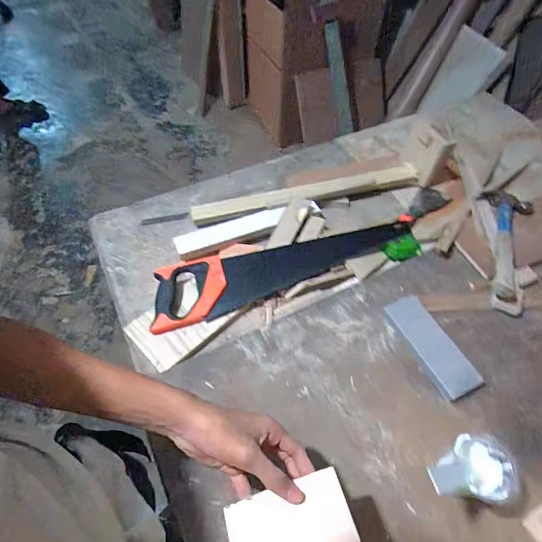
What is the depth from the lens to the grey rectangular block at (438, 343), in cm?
59.7
